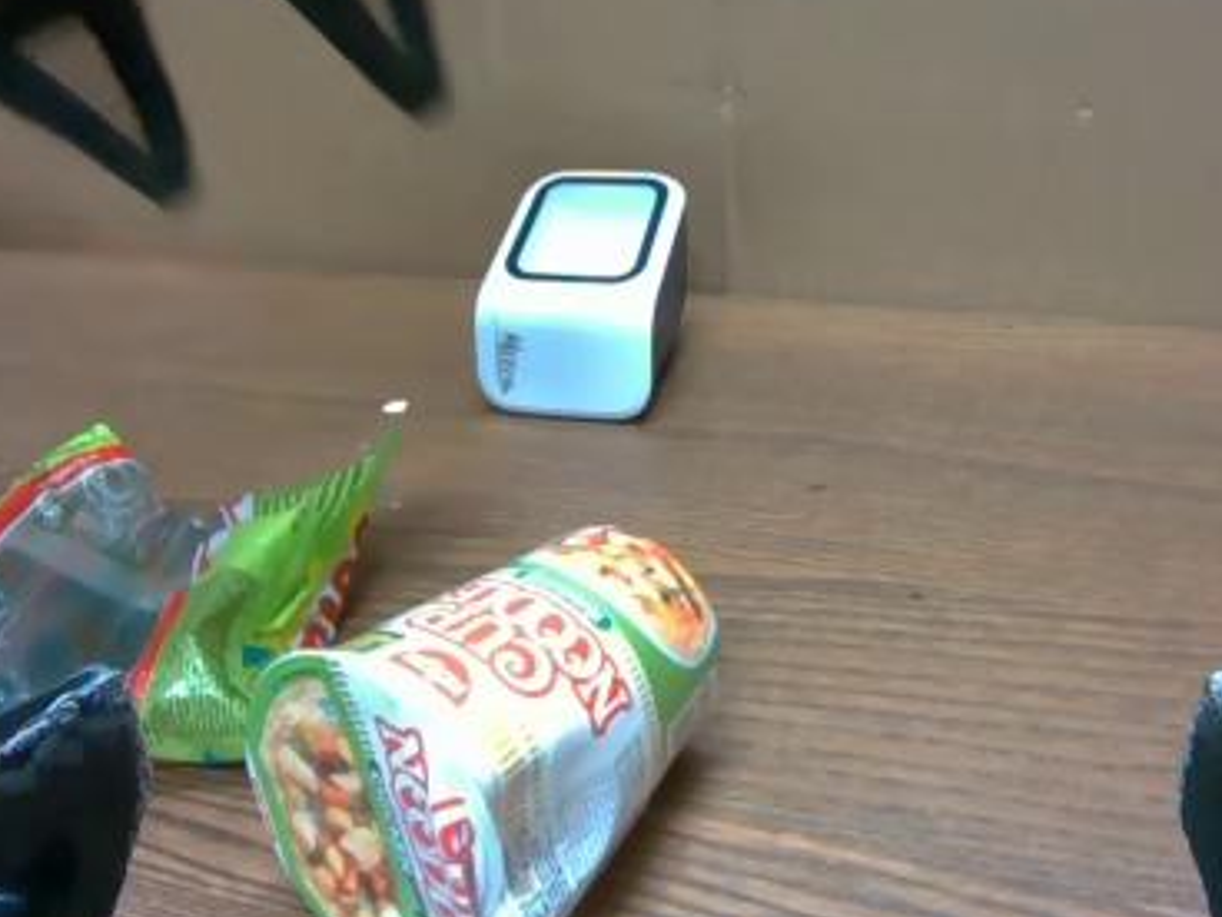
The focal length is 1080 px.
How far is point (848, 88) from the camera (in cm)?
59.5
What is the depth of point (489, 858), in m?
0.229
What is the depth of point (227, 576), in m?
0.354
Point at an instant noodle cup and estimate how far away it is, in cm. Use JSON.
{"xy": [463, 742], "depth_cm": 23.3}
